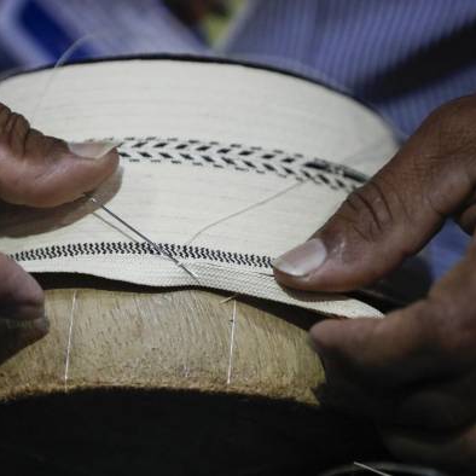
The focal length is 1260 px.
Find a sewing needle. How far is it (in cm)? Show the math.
Location: (143, 237)
Edges: (83, 193), (198, 279)
Size in the image = √((198 - 83)² + (279 - 193)²) = 144 px
Physical size ≈ 4.0 cm
Distance from the camera = focal length × physical size / size in the image = 1260 × 4.0 / 144 = 35.0 cm
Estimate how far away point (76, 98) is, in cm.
39.7
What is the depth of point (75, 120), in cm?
39.2
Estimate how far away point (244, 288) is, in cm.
34.8
